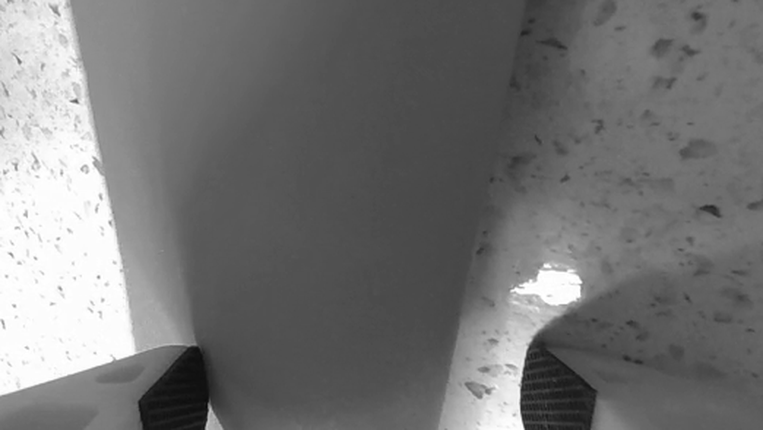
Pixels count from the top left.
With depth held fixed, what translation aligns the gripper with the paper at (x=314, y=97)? That's 0.7 cm left and 4.8 cm up.
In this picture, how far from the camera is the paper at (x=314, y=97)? It's 7.0 cm away.
